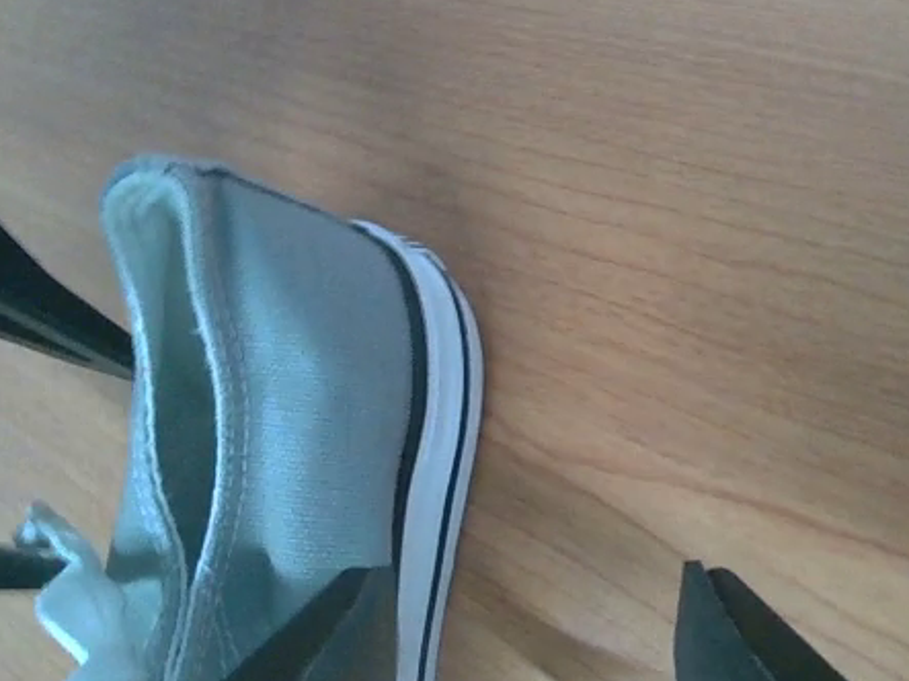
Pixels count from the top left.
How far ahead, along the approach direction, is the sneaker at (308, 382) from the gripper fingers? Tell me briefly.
5.5 centimeters more.

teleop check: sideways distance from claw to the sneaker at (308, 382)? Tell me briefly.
From here, 4.1 centimeters left.

